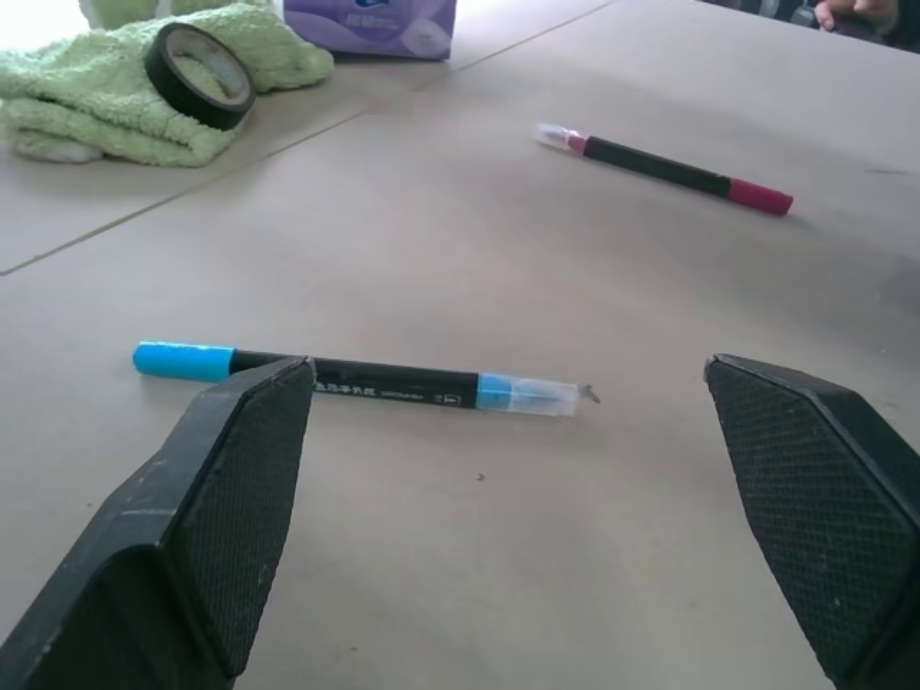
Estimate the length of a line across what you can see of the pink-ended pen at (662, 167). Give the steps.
Physical span ~ 14.2 cm
Opposite edges: (536, 129), (789, 206)
Span in the image = sqrt((789 - 536)**2 + (206 - 129)**2) = 264 px
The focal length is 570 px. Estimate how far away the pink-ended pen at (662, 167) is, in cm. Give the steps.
Depth = focal length * physical span / span in the image = 570 * 14.2 / 264 = 30.7 cm
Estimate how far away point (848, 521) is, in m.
0.065
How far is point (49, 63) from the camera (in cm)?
27.0
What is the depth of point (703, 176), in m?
0.297
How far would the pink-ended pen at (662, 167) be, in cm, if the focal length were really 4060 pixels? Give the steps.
Depth = focal length * physical span / span in the image = 4060 * 14.2 / 264 = 218.4 cm
